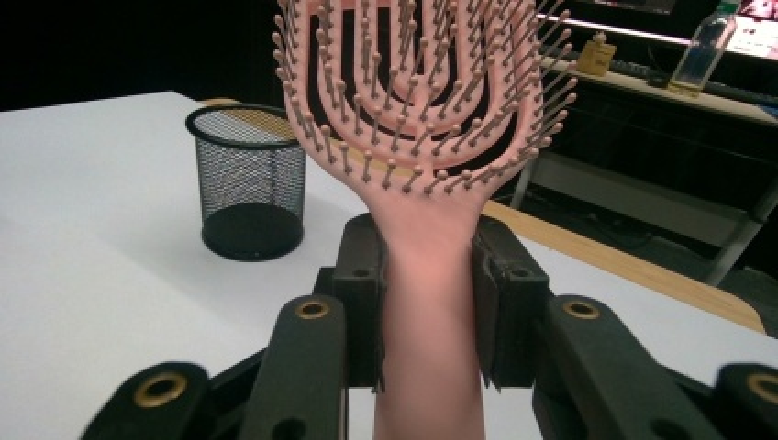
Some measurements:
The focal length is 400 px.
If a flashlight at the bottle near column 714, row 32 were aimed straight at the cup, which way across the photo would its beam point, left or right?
left
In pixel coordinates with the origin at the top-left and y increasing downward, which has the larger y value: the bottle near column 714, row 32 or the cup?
the cup
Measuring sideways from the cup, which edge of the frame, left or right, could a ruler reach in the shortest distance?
left
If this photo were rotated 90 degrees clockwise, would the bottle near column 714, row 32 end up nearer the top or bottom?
bottom
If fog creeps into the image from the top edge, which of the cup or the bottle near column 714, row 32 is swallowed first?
the bottle
